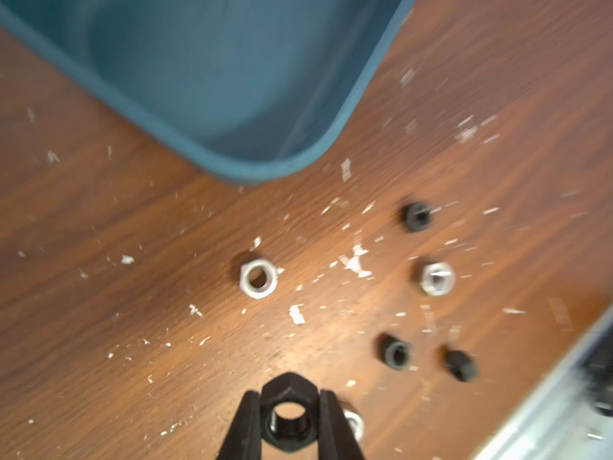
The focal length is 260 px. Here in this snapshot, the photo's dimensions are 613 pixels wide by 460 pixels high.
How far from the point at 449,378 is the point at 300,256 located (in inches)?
6.60

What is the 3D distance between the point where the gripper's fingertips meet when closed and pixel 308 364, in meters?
0.10

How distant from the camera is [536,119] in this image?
276 mm

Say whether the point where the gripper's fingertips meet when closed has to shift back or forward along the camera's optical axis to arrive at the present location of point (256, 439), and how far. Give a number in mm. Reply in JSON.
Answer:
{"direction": "back", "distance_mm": 23}

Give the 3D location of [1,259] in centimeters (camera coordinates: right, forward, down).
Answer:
(-17.0, 13.1, 1.5)

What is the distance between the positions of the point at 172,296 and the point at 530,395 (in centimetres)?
33.9

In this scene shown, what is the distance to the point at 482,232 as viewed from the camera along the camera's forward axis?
246 millimetres

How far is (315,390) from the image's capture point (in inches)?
3.33

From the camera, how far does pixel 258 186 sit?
0.18m

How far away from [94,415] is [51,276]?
8.1cm

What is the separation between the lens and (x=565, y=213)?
0.28 m

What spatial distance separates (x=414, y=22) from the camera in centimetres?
23.4

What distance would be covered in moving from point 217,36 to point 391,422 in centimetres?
29.6

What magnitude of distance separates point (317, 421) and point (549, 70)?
371mm

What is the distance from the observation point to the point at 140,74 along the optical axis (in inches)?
6.24

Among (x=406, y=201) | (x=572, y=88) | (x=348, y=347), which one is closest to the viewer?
(x=348, y=347)

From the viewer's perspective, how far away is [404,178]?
22.1 cm

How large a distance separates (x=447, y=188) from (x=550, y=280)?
0.490 ft

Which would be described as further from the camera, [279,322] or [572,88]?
[572,88]

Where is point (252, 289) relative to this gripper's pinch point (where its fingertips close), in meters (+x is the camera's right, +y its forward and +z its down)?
(-0.029, 0.074, -0.020)

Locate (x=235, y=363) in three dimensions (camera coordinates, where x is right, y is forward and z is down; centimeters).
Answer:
(-4.9, 16.8, 8.6)

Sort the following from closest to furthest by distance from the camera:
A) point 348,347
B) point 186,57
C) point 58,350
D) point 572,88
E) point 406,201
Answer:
1. point 58,350
2. point 186,57
3. point 348,347
4. point 406,201
5. point 572,88

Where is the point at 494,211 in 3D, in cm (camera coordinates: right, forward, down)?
(17.1, 25.2, -1.4)

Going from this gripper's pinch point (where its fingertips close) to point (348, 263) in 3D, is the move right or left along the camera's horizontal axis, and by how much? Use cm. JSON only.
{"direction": "right", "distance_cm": 3.8}

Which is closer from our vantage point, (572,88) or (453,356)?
(453,356)

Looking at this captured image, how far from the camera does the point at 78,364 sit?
13.8 cm

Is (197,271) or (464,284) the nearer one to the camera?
(197,271)
